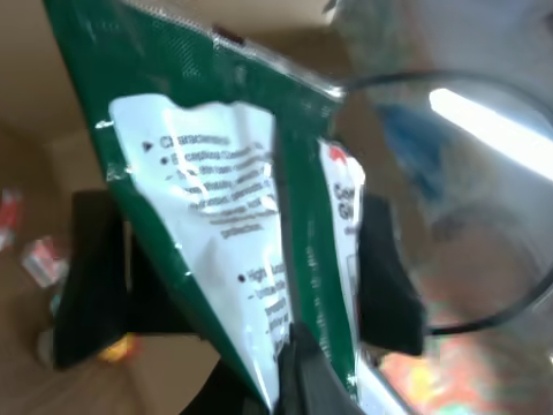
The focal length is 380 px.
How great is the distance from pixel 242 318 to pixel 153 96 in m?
0.047

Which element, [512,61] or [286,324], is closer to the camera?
[286,324]

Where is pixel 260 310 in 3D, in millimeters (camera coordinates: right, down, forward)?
(-3, 20, 73)

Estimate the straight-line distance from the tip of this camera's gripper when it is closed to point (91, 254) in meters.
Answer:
0.061

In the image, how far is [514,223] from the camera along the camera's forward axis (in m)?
2.053

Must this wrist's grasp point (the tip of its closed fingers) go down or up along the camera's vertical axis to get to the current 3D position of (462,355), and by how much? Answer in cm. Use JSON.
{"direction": "down", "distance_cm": 72.0}

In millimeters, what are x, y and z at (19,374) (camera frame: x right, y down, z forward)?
(-358, 232, 512)

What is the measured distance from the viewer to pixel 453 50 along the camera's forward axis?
2.214 metres

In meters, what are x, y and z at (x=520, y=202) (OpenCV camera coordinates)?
(1.342, -0.028, 2.049)

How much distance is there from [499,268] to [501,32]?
1.348m

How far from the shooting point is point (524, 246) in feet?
6.716

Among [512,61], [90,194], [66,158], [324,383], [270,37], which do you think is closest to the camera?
[324,383]

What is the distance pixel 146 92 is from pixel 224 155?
0.065 ft

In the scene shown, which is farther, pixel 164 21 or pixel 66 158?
pixel 66 158

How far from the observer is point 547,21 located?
2095mm

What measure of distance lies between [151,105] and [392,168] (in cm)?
84.2

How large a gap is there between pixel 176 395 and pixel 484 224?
1854 mm

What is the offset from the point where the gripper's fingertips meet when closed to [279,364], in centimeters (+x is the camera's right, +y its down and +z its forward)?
(0.2, -0.5, -2.6)

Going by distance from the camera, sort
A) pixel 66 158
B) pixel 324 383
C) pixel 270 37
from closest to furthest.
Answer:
pixel 324 383, pixel 270 37, pixel 66 158

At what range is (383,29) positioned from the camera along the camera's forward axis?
7.410 ft

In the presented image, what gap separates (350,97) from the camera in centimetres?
85.3

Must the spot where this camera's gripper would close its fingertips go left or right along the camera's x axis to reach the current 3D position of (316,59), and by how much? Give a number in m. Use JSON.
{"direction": "right", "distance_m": 0.092}

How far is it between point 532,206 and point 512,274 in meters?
0.391

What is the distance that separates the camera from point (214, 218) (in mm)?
75

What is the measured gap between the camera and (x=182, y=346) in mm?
889

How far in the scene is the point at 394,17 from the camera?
2.263 meters

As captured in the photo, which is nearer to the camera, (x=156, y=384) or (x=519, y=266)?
(x=156, y=384)
